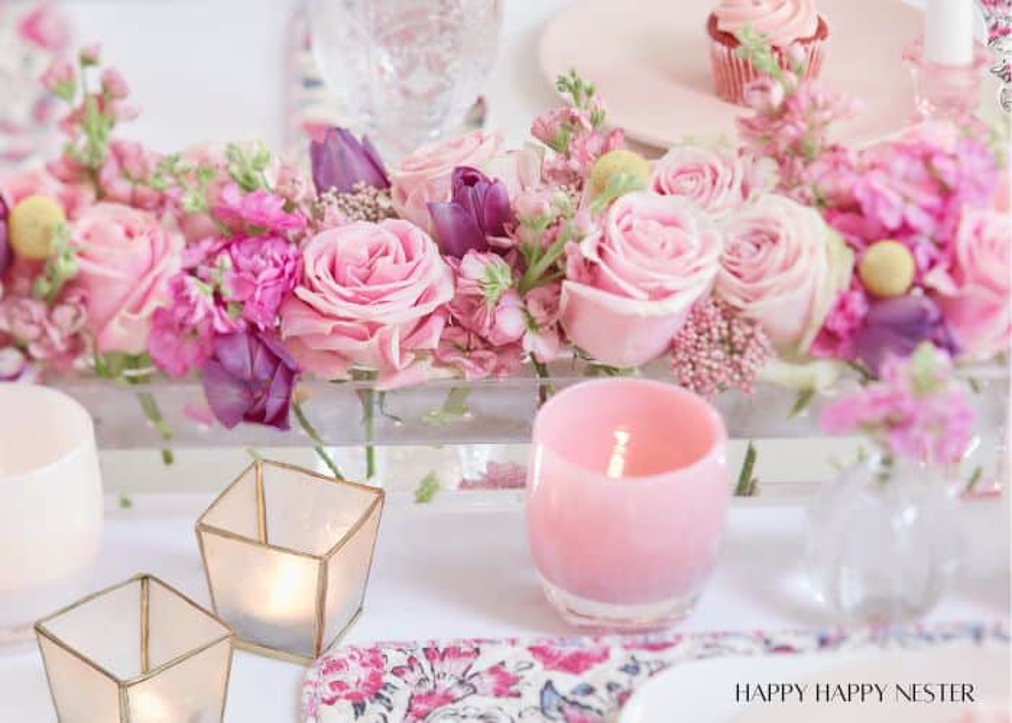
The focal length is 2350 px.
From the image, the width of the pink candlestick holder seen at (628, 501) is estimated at 0.08 meters.
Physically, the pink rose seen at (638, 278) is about 0.08 meters in length.
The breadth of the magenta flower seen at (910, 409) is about 0.06 meters.
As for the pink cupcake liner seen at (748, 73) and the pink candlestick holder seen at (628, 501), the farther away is the pink cupcake liner.
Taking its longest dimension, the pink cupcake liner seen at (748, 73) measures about 0.06 meters.
